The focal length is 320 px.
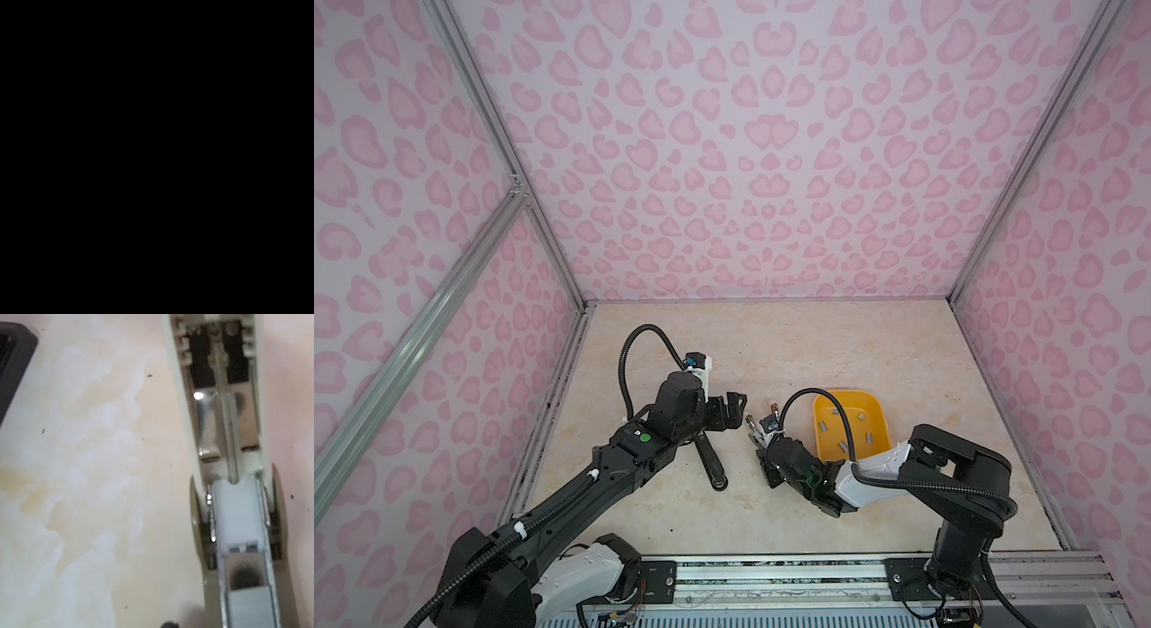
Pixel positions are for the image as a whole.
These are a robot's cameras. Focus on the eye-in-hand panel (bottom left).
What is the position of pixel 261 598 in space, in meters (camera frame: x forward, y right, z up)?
(0.084, 0.028, -0.033)

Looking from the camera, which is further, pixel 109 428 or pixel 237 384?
pixel 109 428

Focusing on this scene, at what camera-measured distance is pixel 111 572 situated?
4.66 inches

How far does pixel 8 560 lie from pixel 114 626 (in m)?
0.046

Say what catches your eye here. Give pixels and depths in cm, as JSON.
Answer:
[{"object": "beige stapler", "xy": [236, 489], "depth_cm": 9.3}]

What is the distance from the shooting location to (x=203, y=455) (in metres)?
0.089

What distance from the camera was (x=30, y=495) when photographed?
139 millimetres

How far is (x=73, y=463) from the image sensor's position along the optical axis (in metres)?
0.140

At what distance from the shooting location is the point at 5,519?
0.138m

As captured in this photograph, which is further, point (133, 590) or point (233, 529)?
point (133, 590)

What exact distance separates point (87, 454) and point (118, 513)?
2.8 cm

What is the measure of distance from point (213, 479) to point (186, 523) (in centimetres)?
2.9

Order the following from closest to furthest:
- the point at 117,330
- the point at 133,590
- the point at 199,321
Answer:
the point at 199,321 < the point at 133,590 < the point at 117,330

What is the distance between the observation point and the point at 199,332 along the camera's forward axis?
72 mm

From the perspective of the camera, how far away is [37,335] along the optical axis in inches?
6.85

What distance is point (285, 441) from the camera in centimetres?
11.7

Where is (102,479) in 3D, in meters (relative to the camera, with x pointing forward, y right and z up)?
(0.133, -0.019, -0.003)
